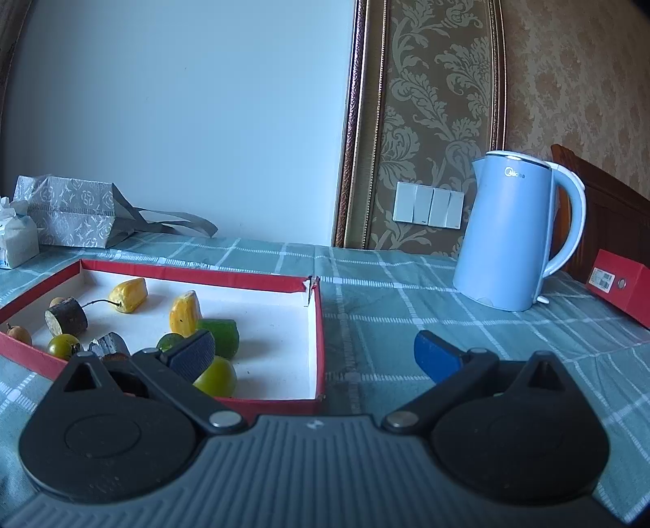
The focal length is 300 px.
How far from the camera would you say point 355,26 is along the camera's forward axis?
51.3 centimetres

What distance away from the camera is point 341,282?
16.76 inches

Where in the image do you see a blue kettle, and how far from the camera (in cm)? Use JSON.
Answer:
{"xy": [512, 230], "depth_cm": 36.3}

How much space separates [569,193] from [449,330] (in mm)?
289

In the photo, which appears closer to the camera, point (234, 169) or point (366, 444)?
point (366, 444)

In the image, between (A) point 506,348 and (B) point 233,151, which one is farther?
(B) point 233,151

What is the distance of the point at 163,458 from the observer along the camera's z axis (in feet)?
0.134

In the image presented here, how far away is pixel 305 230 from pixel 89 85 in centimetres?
79.0

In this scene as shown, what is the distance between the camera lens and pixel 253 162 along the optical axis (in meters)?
0.683

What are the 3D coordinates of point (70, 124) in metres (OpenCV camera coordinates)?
(-0.733, -0.404, 0.626)

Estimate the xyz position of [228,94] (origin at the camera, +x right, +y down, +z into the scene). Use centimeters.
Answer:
(-20.3, -39.5, 63.4)

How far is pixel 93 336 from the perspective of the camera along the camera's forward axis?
0.223 metres

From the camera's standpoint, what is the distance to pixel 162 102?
0.635m

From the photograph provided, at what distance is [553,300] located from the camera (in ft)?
1.364

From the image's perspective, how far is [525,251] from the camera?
35.9 centimetres

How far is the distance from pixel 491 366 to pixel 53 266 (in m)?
0.537

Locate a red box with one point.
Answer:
(619,284)

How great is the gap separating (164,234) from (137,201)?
25.4 centimetres

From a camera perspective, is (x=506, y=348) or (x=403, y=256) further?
(x=403, y=256)
